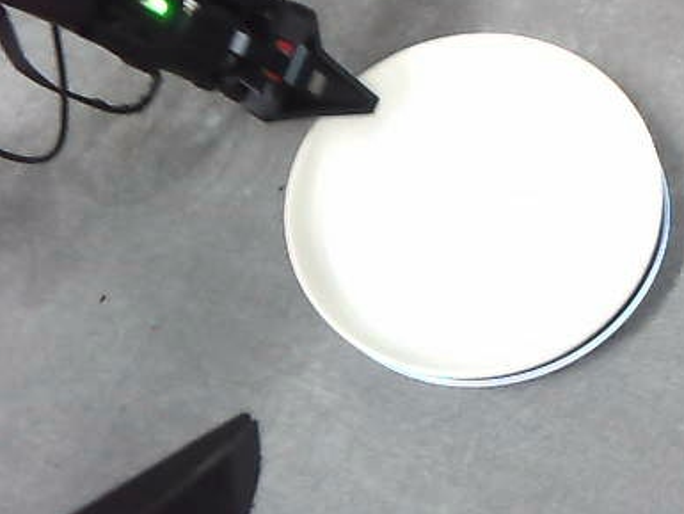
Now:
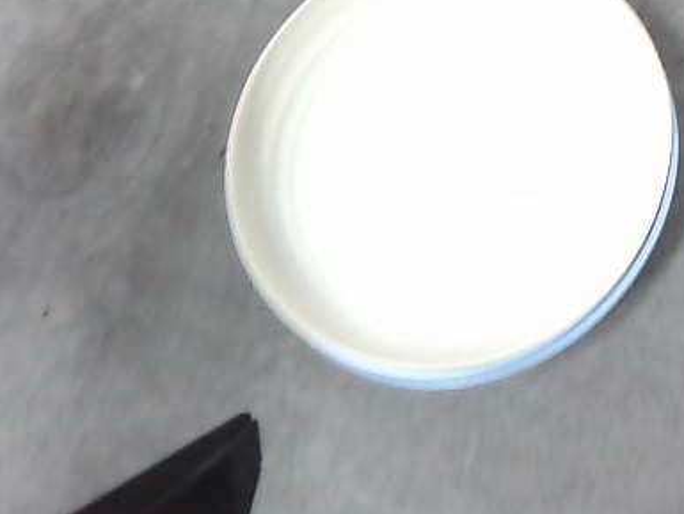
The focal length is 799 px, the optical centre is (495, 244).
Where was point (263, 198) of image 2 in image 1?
[317, 226]
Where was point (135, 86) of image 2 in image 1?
[211, 123]
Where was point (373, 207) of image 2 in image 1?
[411, 246]
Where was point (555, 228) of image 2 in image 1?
[561, 283]
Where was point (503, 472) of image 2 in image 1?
[494, 476]
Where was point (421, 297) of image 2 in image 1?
[442, 325]
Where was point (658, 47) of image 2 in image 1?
[658, 155]
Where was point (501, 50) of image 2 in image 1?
[532, 139]
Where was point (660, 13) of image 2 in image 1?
[662, 130]
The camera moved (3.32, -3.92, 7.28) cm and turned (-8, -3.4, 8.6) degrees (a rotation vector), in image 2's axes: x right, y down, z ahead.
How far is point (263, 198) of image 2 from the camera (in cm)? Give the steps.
Same point in image 1: (317, 226)
Lens distortion: small
With the camera's turn undone = (317, 226) rotated by (8, 3.4, -8.6) degrees = (355, 138)
Shift in x = 355 - 263 = 92 px
Pixels from centre = 355 - 495 = -140 px
Depth = (focal length * move right - pixels from centre * move ahead) / shift = (799 * 3.32 - (-140) * 7.28) / 92 = (2652.68 - (-1019.2)) / 92 = 3671.88 / 92 = 39.9 cm
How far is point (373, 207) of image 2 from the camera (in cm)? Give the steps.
Same point in image 1: (411, 246)
Lens distortion: small
With the camera's turn undone = (411, 246) rotated by (8, 3.4, -8.6) degrees = (451, 143)
Shift in x = 451 - 373 = 78 px
Pixels from centre = 451 - 495 = -44 px
Depth = (focal length * move right - pixels from centre * move ahead) / shift = (799 * 3.32 - (-44) * 7.28) / 78 = (2652.68 - (-320.32)) / 78 = 2973 / 78 = 38.1 cm
